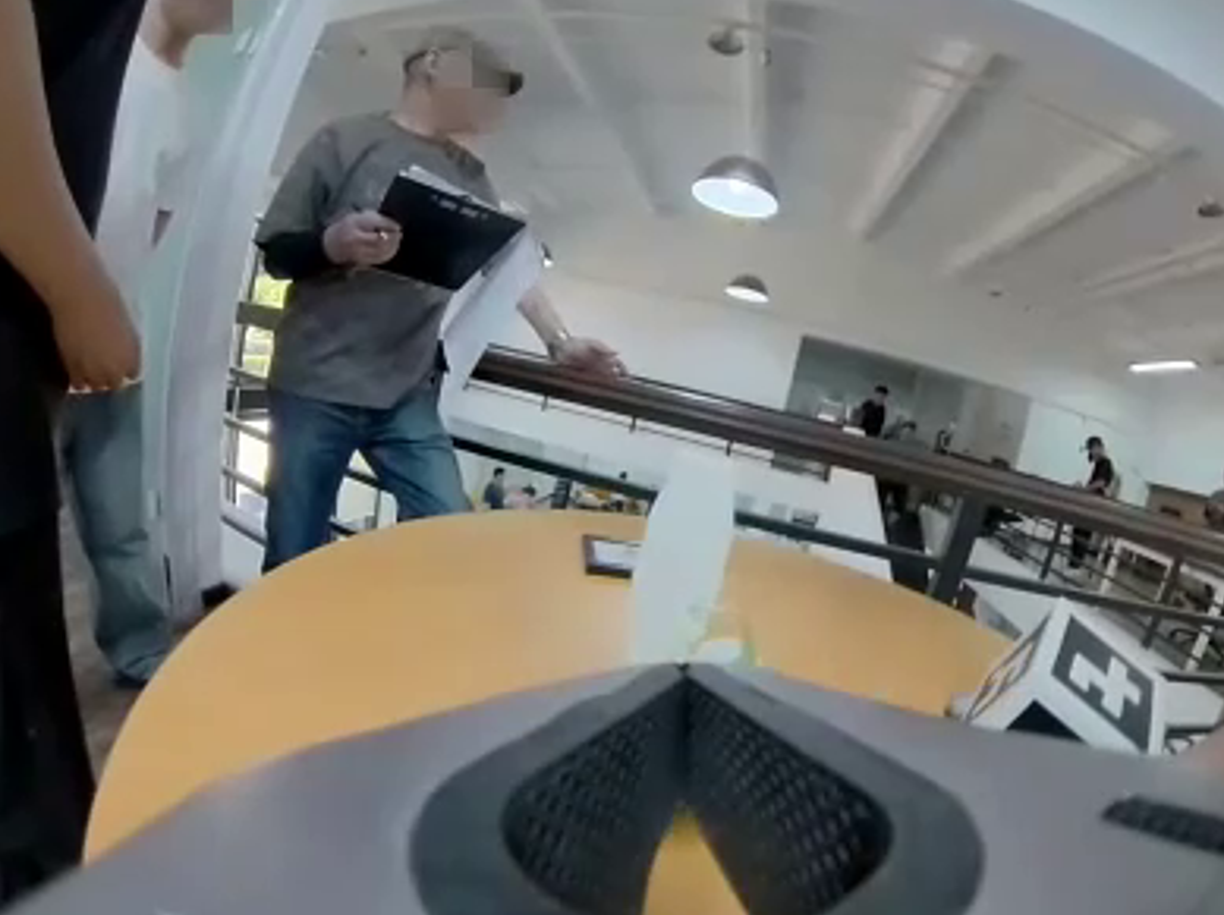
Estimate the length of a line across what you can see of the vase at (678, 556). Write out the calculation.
Real size ≈ 4.7 cm
Edges: (641, 548), (724, 566)
Size in the image = √((724 − 641)² + (566 − 548)²) = 85 px
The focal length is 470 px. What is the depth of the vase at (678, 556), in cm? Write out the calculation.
Depth = focal length × real size / size in the image = 470 × 4.7 / 85 = 26.0 cm
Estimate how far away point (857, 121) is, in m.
2.347
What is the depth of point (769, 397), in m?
4.258
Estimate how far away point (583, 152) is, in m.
3.125
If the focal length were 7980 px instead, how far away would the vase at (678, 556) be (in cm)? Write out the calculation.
Depth = focal length × real size / size in the image = 7980 × 4.7 / 85 = 441.2 cm
